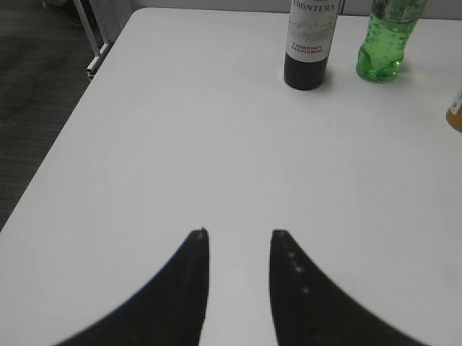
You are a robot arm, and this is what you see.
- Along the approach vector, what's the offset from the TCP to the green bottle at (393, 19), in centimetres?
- 39.2 centimetres more.
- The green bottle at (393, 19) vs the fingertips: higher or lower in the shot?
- In the shot, the green bottle at (393, 19) appears higher than the fingertips.
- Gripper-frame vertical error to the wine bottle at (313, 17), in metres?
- You'd move 0.086 metres up.
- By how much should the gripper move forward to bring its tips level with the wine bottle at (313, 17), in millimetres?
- 357 millimetres or so.
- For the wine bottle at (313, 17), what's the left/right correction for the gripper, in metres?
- Looks like 0.092 metres right.
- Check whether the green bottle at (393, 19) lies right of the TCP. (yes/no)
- yes
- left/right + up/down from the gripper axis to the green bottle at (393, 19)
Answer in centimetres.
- It's 20.1 centimetres right and 8.4 centimetres up.
